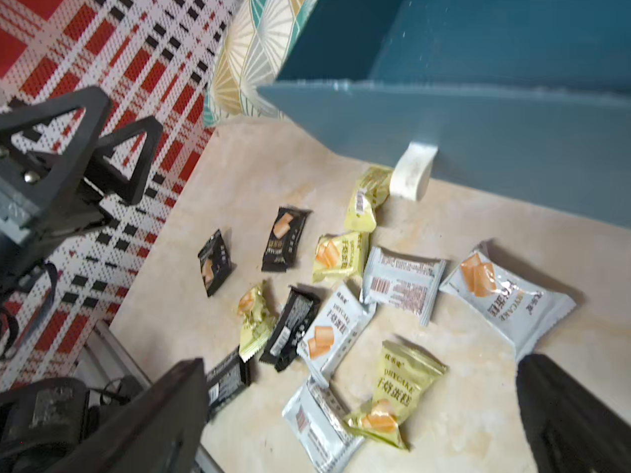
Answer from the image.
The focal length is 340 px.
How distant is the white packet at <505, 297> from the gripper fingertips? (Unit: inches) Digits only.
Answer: 7.6
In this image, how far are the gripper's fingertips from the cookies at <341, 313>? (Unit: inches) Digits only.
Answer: 9.6
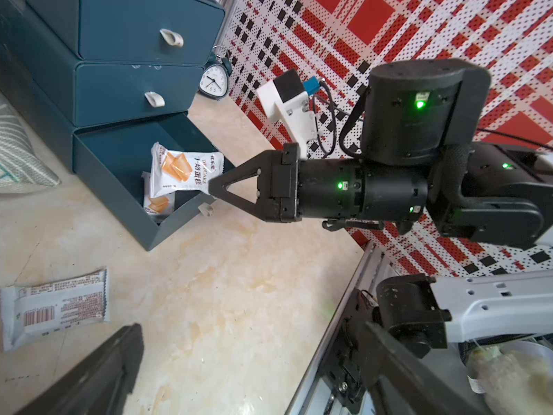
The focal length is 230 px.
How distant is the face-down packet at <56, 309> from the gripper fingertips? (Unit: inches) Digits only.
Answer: 8.5
